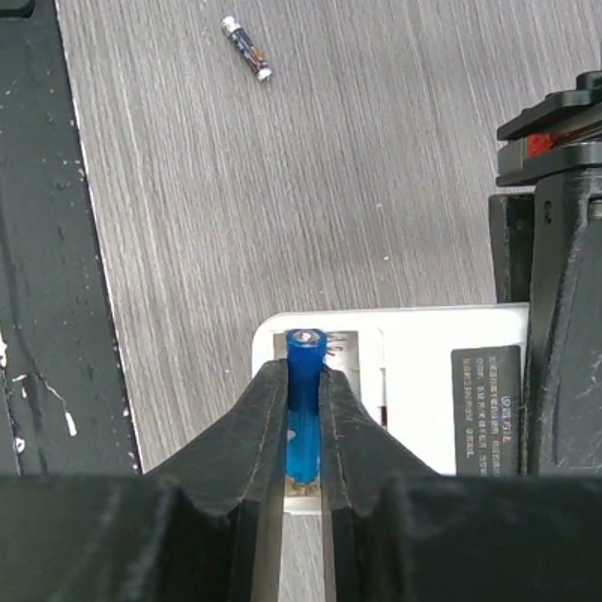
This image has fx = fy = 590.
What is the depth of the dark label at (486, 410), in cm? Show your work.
Physical size ≈ 1.6 cm
Endpoints: (454, 410), (518, 410)
Apparent size = 518 - 454 = 64 px
Depth = focal length * physical size / apparent size = 590 * 1.6 / 64 = 14.8 cm
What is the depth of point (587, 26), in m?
0.44
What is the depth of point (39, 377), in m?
0.32
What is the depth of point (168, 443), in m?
0.34
